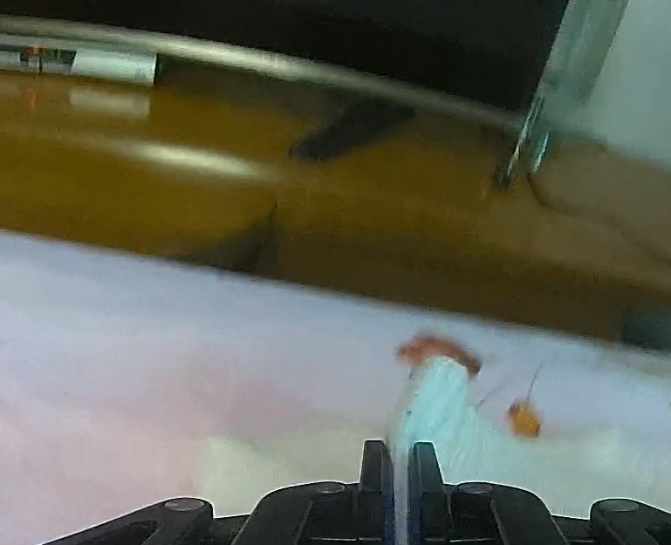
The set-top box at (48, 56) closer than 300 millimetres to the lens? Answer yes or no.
No.

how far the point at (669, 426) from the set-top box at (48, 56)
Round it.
Close to 66 centimetres.

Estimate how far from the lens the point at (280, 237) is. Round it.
Its depth is about 54 centimetres.

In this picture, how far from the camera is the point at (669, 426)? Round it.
The point at (669, 426) sits about 25 centimetres away.

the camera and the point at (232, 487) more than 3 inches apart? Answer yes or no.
Yes.

